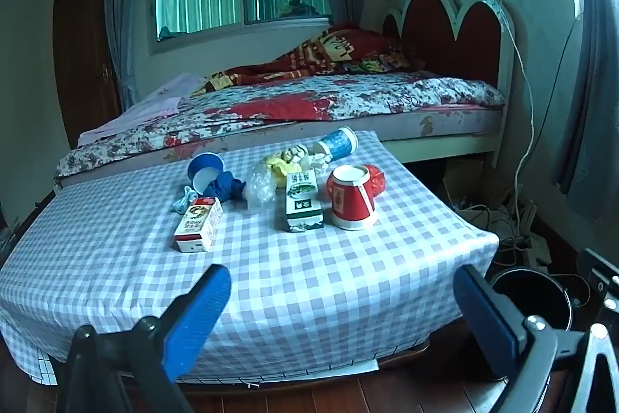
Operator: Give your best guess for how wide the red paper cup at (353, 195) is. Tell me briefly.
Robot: I'd say 6.1 cm.
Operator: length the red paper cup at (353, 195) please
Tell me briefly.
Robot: I make the red paper cup at (353, 195) about 9.5 cm.
